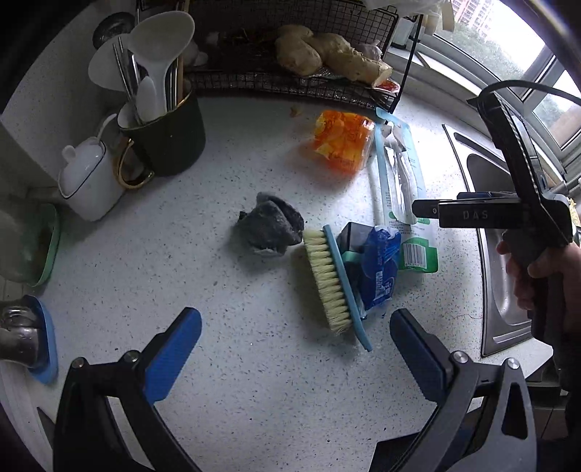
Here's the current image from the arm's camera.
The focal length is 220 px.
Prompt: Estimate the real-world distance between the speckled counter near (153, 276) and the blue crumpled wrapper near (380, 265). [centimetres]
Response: 21.5 centimetres

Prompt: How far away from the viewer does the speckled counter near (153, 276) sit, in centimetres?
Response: 19.4 centimetres

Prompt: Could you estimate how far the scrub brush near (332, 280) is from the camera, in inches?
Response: 7.0 inches

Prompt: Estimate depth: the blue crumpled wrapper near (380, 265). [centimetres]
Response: 16.0 centimetres

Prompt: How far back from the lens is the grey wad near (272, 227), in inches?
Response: 7.1 inches

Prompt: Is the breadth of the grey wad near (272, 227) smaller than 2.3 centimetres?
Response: No

